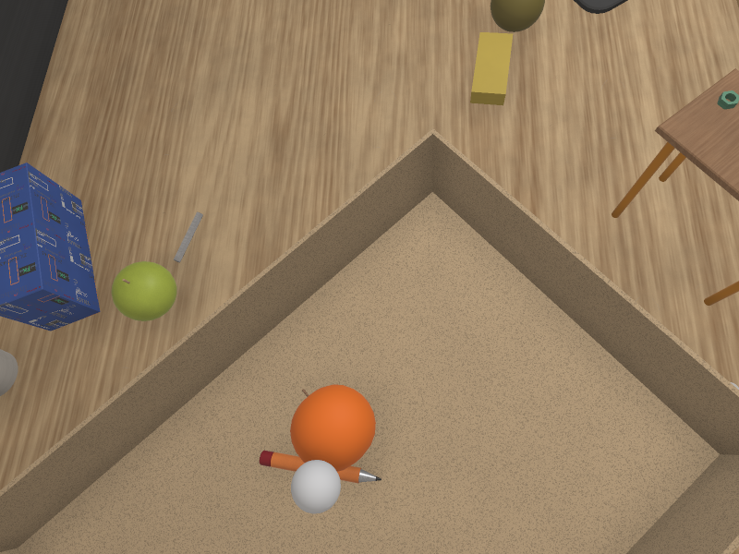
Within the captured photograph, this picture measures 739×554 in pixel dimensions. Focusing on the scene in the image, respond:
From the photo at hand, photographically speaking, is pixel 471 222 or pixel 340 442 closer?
pixel 340 442

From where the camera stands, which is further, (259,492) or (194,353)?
(259,492)

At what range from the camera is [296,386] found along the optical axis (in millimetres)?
533

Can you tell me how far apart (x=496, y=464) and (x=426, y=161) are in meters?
0.314

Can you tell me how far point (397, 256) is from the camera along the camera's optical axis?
1.861 feet

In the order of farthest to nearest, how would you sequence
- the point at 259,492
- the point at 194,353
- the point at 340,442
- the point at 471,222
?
the point at 471,222 → the point at 259,492 → the point at 194,353 → the point at 340,442

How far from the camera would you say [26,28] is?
27.31 inches

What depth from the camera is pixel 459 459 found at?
0.490m

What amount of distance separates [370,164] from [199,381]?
32.4 centimetres

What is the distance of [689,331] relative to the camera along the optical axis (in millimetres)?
506

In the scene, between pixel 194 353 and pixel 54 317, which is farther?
pixel 54 317

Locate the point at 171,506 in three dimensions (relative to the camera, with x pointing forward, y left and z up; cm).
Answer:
(50.9, 20.5, -23.7)

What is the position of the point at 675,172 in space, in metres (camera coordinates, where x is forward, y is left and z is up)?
(0.563, -0.350, 0.120)

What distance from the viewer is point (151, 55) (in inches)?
28.19

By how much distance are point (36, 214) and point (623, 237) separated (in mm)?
649

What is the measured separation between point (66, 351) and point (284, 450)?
29.3cm

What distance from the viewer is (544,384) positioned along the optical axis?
0.503 metres

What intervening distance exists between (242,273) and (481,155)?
322 mm

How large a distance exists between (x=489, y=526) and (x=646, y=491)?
15.0cm

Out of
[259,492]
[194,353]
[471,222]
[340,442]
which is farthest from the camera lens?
[471,222]

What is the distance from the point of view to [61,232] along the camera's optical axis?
576 mm

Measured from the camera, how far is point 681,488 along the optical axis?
45.9 cm

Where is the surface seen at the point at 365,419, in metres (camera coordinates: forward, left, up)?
(0.452, 0.004, -0.131)
